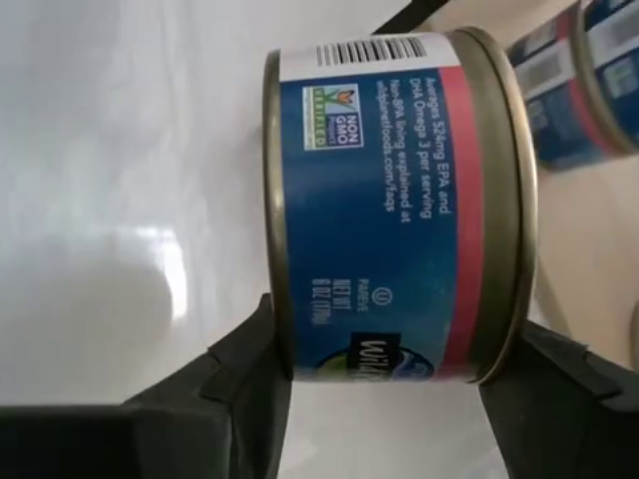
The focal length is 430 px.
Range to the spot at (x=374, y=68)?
Approximately 7.8 cm
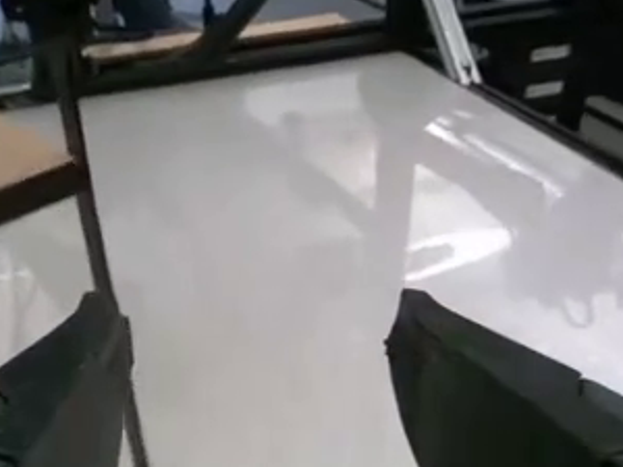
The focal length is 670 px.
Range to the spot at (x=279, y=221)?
Approximately 44.6 cm
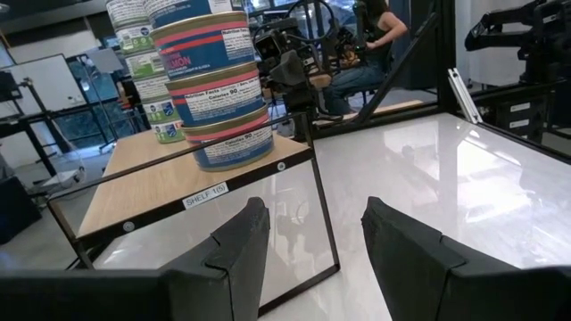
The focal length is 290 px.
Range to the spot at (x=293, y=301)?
Approximately 27.3 cm
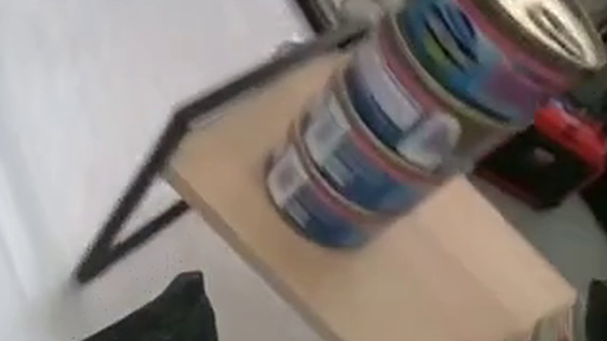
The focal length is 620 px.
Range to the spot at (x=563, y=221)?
Approximately 234.9 cm
